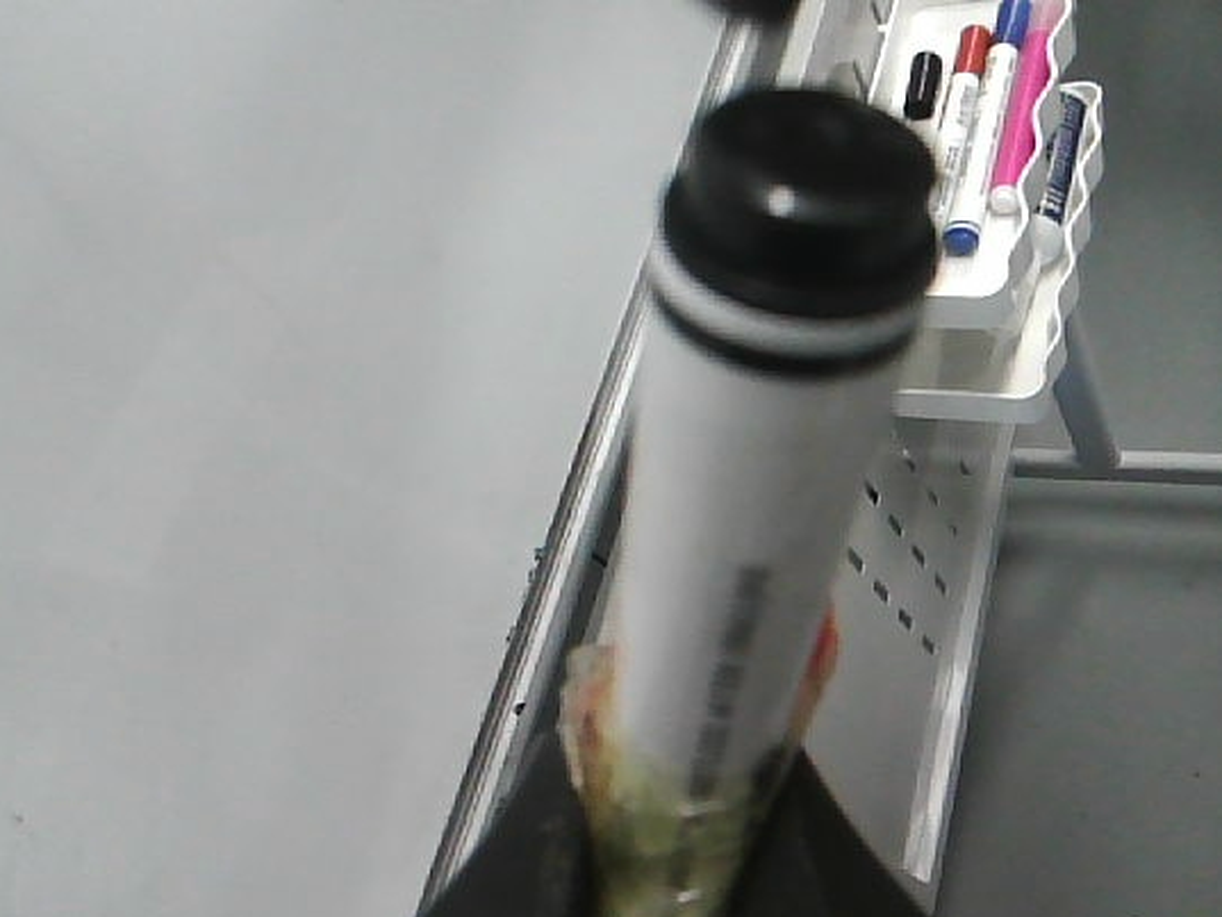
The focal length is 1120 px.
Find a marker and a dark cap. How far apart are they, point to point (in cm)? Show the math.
Marker: pixel (972, 192), depth ≈ 51.6 cm
Dark cap: pixel (795, 210), depth ≈ 5.2 cm
Offset in the image plane ≈ 18.4 cm
Depth offset = 51.6 − 5.2 = 46.4 cm
Distance = √(offset in the image plane² + depth offset²) = √(18.4² + 46.4²) = 49.9 cm
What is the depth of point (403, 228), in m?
0.28
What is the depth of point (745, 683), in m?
0.08
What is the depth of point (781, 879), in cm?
8.7
